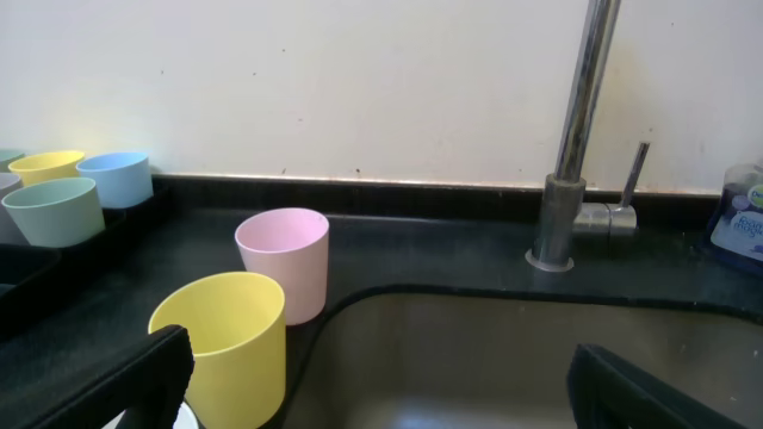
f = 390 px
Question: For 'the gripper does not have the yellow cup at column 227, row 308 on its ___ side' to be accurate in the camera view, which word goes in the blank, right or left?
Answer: Right

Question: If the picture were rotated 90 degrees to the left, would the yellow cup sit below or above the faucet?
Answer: Below

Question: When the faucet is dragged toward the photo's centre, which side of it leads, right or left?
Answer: Left

